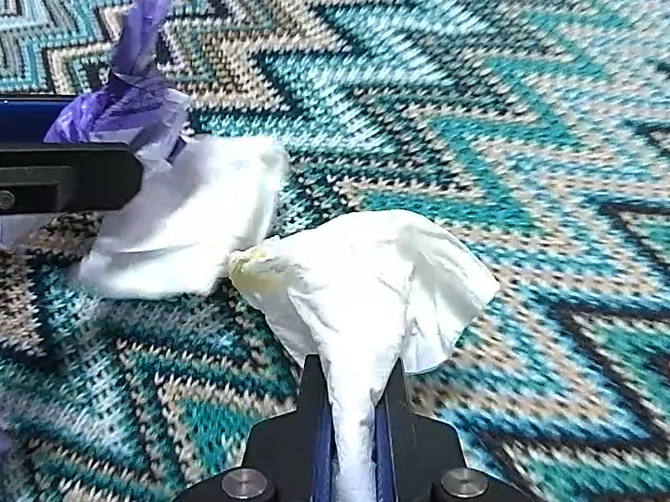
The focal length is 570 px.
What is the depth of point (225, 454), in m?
0.14
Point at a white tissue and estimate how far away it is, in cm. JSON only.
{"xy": [173, 237], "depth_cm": 15.9}
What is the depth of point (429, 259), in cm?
13.0
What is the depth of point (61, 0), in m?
0.32
